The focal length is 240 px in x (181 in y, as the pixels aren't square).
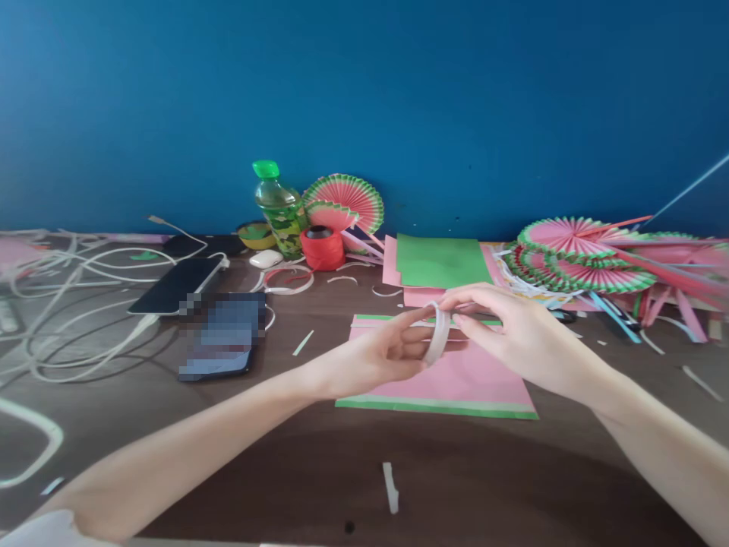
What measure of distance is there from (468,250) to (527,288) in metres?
0.14

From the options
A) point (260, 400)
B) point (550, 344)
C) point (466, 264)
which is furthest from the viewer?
point (466, 264)

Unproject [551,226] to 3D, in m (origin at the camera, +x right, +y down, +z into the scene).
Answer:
(0.322, -0.107, 0.396)

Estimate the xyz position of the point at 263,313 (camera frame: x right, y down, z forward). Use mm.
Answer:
(-147, 78, 367)

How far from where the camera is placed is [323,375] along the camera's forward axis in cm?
17.4

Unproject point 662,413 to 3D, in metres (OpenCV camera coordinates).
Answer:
(0.178, 0.111, 0.132)

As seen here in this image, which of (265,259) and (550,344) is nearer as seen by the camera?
(550,344)

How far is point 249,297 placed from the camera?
15.19 inches

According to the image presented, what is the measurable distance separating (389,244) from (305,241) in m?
0.14

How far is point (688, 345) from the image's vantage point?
0.968 feet

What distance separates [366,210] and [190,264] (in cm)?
32.4

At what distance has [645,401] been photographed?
13.3 cm

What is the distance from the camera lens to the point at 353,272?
0.43 m

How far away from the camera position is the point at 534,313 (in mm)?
156

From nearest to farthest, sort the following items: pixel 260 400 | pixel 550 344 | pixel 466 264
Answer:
pixel 550 344 → pixel 260 400 → pixel 466 264

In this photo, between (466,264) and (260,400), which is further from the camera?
(466,264)

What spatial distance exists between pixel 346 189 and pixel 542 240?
33.3 centimetres

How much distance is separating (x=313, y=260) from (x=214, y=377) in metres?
0.24

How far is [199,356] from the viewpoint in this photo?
0.31 metres

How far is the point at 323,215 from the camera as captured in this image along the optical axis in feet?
1.34

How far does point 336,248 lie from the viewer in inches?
16.13

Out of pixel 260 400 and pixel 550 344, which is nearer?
pixel 550 344

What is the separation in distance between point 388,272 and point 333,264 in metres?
0.10
